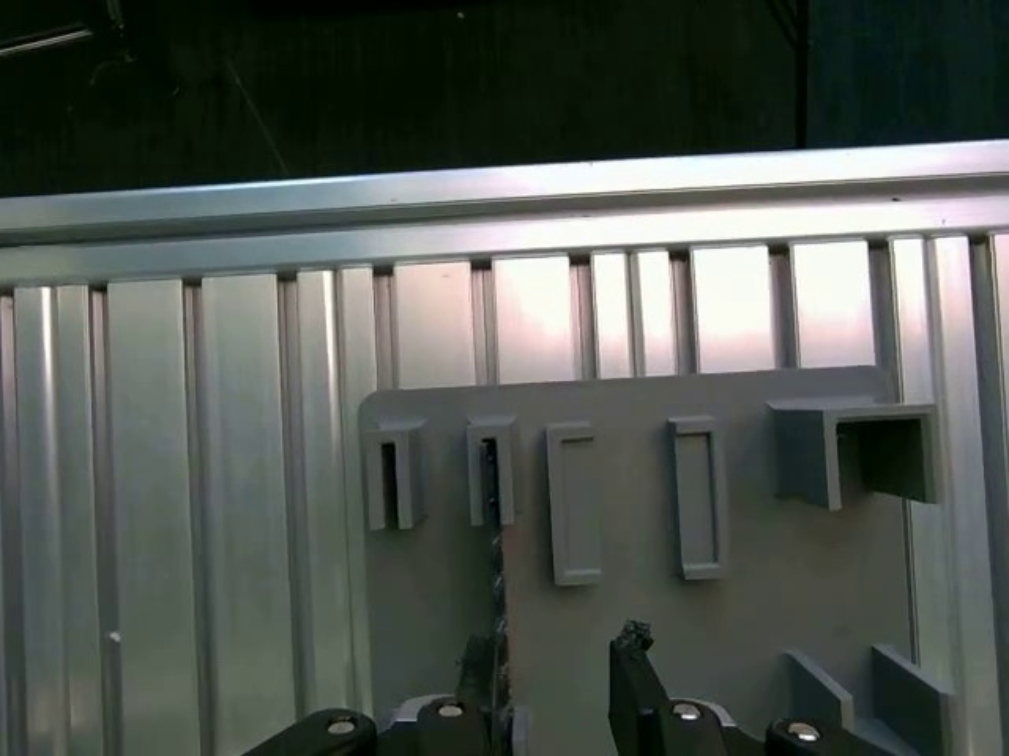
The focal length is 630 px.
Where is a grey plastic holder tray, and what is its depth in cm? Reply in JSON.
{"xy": [719, 511], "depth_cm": 22.9}
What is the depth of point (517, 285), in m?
0.249
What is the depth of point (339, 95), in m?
1.033
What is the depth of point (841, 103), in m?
1.027
